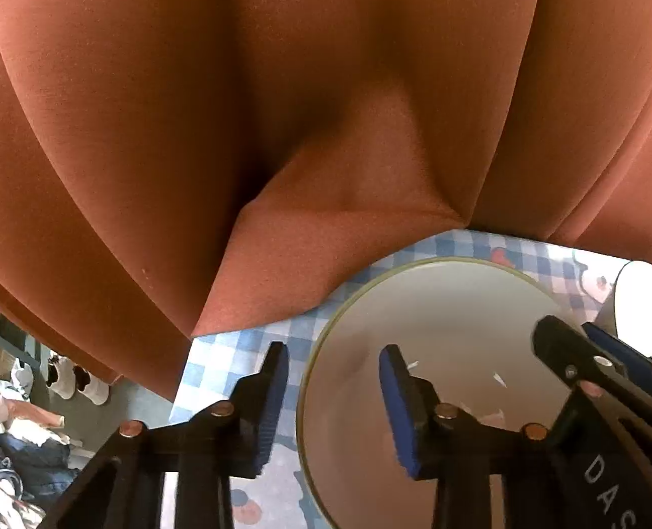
the spot at pixel (x=288, y=487) camera distance: 0.136 meters
depth order the spot at pixel (x=116, y=247) vs the spot at pixel (x=180, y=78) - farther: the spot at pixel (x=116, y=247)
distance from camera to the spot at pixel (x=244, y=419): 0.075 meters
the spot at pixel (x=158, y=73) z-depth: 0.132 meters
camera depth of the spot at pixel (x=71, y=332): 0.340 meters
sensor-to-spot at pixel (x=507, y=187) distance: 0.175 meters
true distance the spot at pixel (x=507, y=187) to the spot at pixel (x=116, y=247): 0.270 meters
